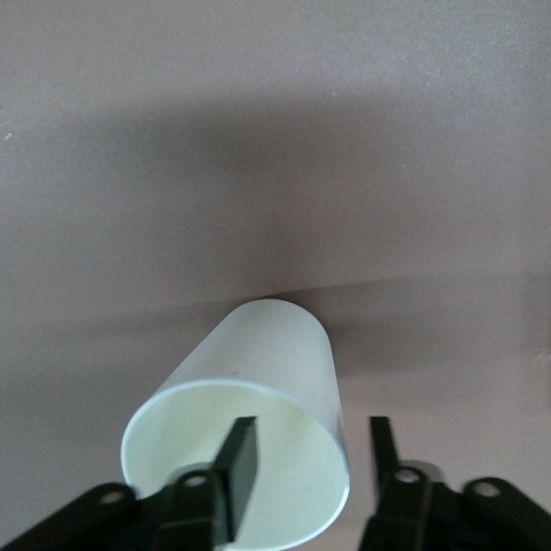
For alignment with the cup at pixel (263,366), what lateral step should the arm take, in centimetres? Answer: 1.4 cm to the left
